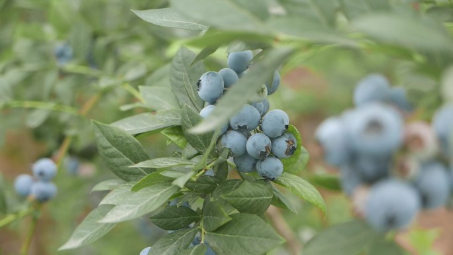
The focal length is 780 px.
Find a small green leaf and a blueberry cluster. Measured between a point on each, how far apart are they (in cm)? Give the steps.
Small green leaf: at (140, 203), depth ≈ 34.5 cm
Blueberry cluster: at (250, 120), depth ≈ 37.3 cm
Offset in the image plane ≈ 6.2 cm
Depth offset = 37.3 − 34.5 = 2.8 cm
Total distance = √(offset in the image plane² + depth offset²) = √(6.2² + 2.8²) = 6.8 cm
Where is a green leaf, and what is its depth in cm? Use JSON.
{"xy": [242, 90], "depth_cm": 28.1}
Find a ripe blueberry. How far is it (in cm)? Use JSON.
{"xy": [210, 86], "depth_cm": 38.0}
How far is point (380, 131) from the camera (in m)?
0.260
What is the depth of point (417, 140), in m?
0.267
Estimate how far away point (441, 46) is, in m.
0.263
